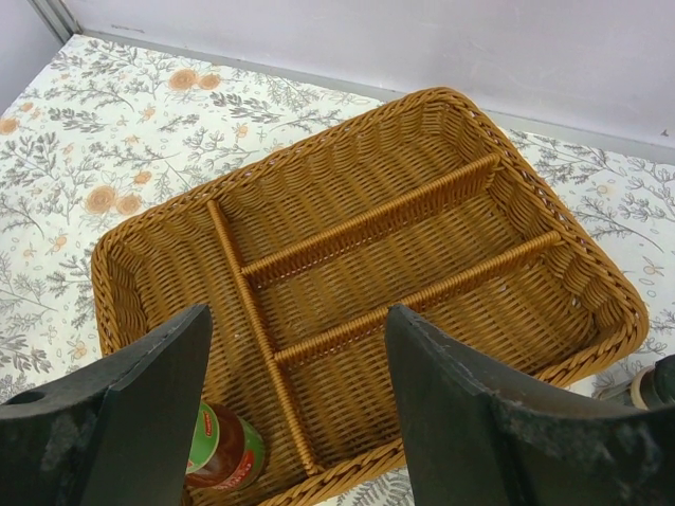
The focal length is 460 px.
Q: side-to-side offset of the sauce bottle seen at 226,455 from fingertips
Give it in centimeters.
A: Close to 4.4 centimeters to the left.
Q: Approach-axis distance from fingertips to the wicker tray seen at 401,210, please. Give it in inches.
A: I'd say 8.6 inches.
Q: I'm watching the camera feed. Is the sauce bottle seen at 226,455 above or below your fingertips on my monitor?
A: In the image, the sauce bottle seen at 226,455 is below the fingertips.
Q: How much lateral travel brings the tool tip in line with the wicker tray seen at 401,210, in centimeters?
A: I'd say 9.4 centimeters to the right.
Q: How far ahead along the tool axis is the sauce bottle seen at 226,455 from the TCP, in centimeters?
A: 0.6 centimeters along the approach axis.
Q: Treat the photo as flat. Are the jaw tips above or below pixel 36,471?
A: The jaw tips appear above pixel 36,471 in the photo.
